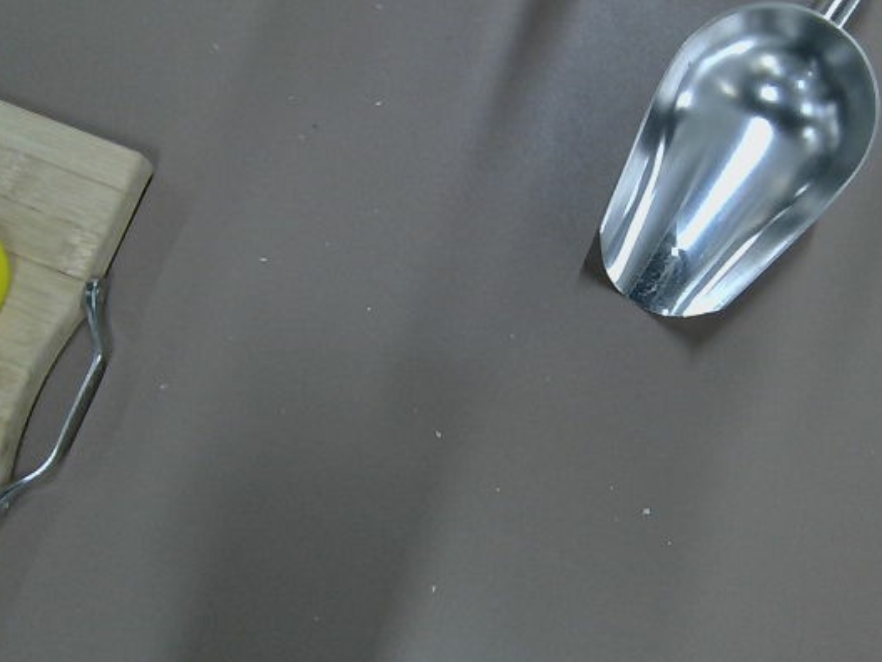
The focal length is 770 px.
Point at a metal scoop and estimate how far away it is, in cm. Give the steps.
Position in the image: (759, 126)
Endpoints: (663, 77), (856, 168)
Size in pixels = √((856 - 663)² + (168 - 77)²) = 213 px
True size ≈ 9.6 cm
Distance from the camera = focal length × true size / size in pixels = 770 × 9.6 / 213 = 34.7 cm
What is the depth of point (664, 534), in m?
0.362
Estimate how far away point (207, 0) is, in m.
0.390
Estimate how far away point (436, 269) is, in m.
0.376
